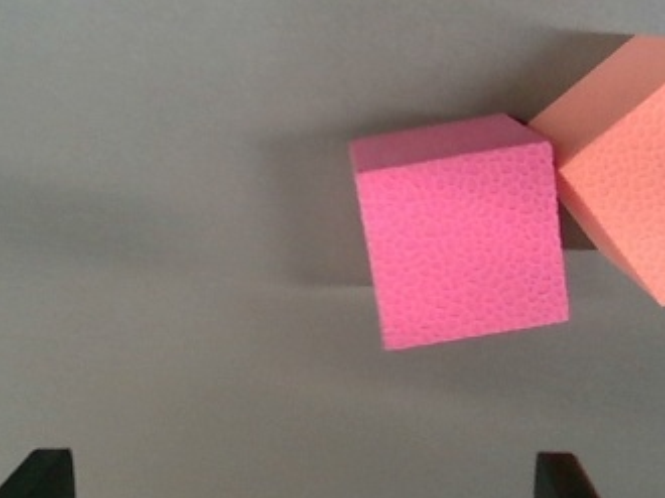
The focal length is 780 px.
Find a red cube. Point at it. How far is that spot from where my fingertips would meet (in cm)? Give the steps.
Where the fingertips would meet: at (303, 495), depth ≈ 16.4 cm
Red cube: at (460, 230), depth ≈ 24.4 cm
Forward = object depth - fingertip depth = 24.4 - 16.4 = 8.0 cm
Right of the fingertips ≈ 4.4 cm
Down from the fingertips ≈ -5.3 cm
Total distance = √(forward² + right² + down²) = √(8.0² + 4.4² + (-5.3)²) = 10.6 cm
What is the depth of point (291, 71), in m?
0.291
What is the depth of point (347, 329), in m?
0.317
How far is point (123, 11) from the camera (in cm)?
28.4
